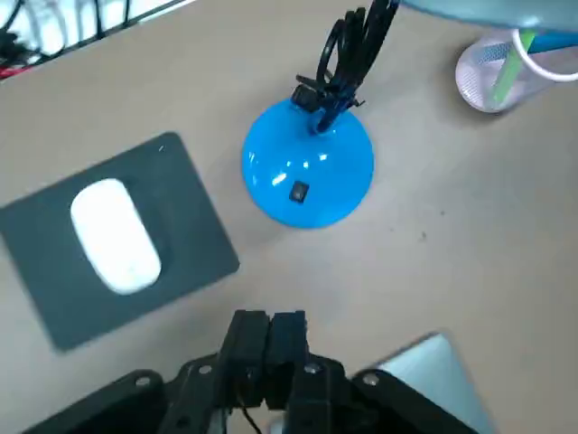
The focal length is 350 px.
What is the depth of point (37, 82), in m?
0.358
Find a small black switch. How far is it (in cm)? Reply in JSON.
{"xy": [298, 193], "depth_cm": 35.8}
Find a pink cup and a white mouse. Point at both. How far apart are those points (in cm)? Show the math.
Pink cup: at (501, 69), depth ≈ 32.8 cm
White mouse: at (116, 247), depth ≈ 33.7 cm
Gap in the image plane ≈ 40.5 cm
Depth gap = 33.7 - 32.8 = 0.9 cm
Straight-line distance = √(gap in the image plane² + depth gap²) = √(40.5² + 0.9²) = 40.5 cm
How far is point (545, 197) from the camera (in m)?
0.390
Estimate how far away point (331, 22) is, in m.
0.377
